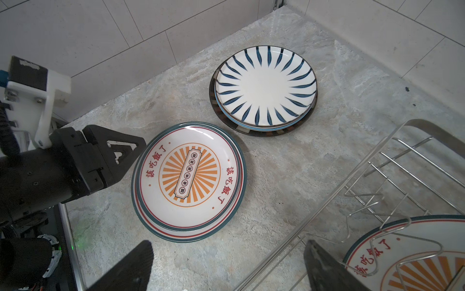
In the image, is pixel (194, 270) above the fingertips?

no

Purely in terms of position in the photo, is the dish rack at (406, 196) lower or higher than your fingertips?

higher

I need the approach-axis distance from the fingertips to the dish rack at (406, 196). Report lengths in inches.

6 in

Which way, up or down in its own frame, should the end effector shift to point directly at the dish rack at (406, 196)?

down

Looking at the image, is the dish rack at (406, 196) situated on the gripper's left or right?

right

